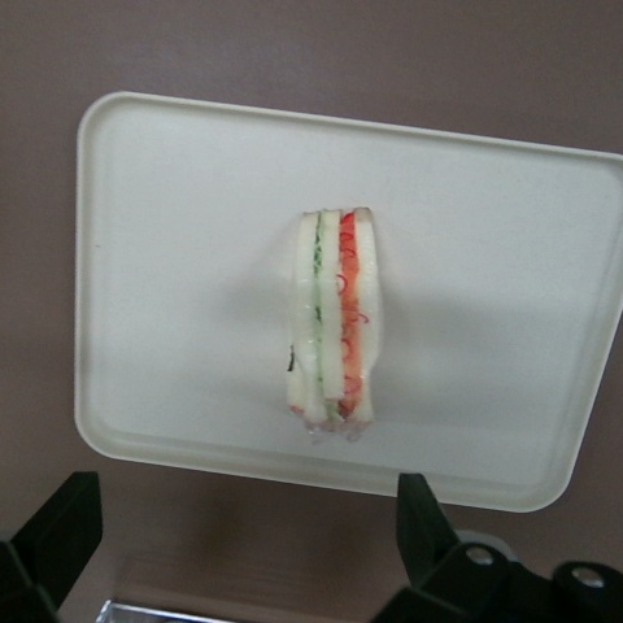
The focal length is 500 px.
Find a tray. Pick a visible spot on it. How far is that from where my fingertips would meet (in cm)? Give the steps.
Where the fingertips would meet: pixel (253, 479), depth ~ 16.3 cm
Tray: pixel (510, 240), depth ~ 34.2 cm
Ahead = object depth - fingertip depth = 34.2 - 16.3 = 17.9 cm
Right of the fingertips ~ 16.2 cm
Down from the fingertips ~ -10.5 cm
Straight-line distance = sqrt(ahead**2 + right**2 + down**2) = sqrt(17.9**2 + 16.2**2 + (-10.5)**2) = 26.3 cm
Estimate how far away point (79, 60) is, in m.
0.329
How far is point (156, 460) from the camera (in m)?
0.395
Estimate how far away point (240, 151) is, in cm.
33.6
